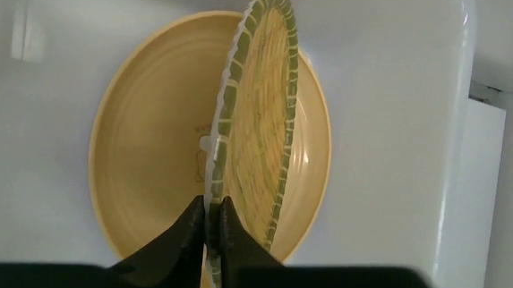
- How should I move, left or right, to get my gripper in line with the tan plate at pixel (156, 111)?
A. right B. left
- B
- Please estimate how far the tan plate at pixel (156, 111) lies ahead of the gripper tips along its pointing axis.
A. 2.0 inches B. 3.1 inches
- B
